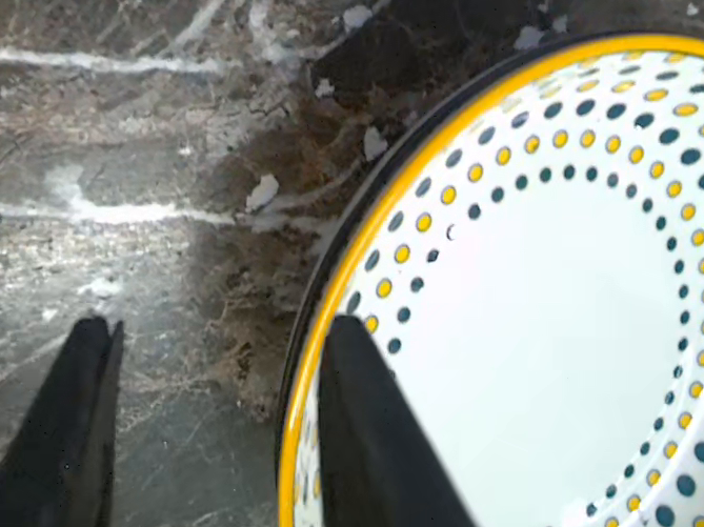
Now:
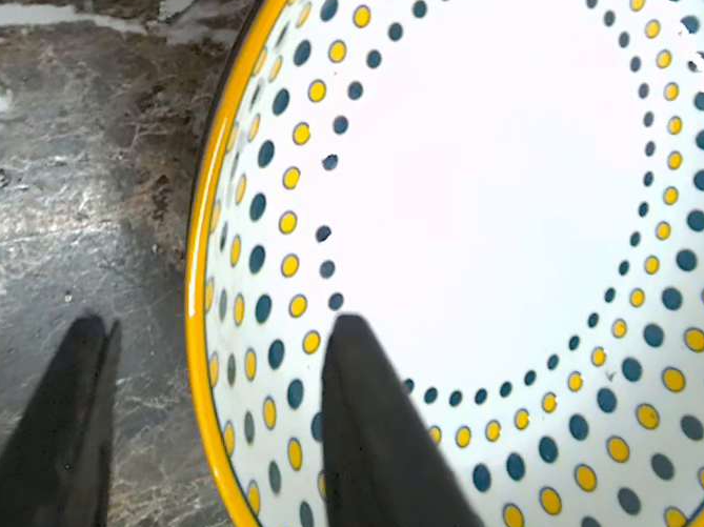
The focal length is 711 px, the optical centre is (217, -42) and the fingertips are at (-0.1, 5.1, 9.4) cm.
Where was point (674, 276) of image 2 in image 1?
out of view
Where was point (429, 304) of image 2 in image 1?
[481, 459]
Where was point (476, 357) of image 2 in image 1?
[521, 505]
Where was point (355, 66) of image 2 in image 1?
[417, 264]
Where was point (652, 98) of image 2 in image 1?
[687, 272]
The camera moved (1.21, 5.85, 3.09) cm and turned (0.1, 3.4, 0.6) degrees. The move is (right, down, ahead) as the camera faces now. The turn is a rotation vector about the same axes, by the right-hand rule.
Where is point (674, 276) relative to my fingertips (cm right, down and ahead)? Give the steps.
In image 1: out of view, so can't triangulate
Depth ≈ 22.6 cm
Right of the camera ≈ 14.6 cm
Down from the camera ≈ 9.5 cm
Offset = (right, down, depth) − fingertips = (14.6, 9.5, 22.6) − (-0.1, 5.1, 9.4) = (14.7, 4.4, 13.2) cm
Between the fingers? no
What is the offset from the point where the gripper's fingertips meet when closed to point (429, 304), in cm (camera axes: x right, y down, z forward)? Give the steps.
In image 1: (481, 459)
Lens distortion: small, but non-square pixels can throw off triangulation
Depth ≈ 19.9 cm
Right of the camera ≈ 6.0 cm
Down from the camera ≈ 9.1 cm
Offset = (right, down, depth) − fingertips = (6.0, 9.1, 19.9) − (-0.1, 5.1, 9.4) = (6.1, 4.0, 10.5) cm
Between the fingers? no
